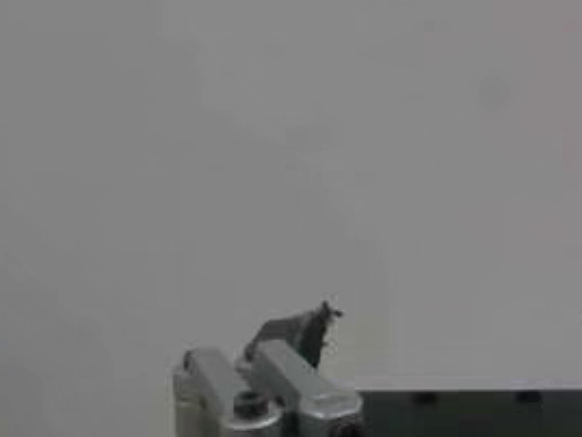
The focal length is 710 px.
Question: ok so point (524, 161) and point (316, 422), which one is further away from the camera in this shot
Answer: Point (524, 161) is further.

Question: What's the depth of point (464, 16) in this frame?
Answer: Roughly 22.4 inches from the viewpoint.

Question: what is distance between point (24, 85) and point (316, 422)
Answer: They're about 21.5 inches apart.

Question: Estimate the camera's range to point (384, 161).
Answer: The camera is 23.2 inches from point (384, 161).

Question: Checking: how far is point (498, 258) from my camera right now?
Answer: About 23.0 inches from the camera.

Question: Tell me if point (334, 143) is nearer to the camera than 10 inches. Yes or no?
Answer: no

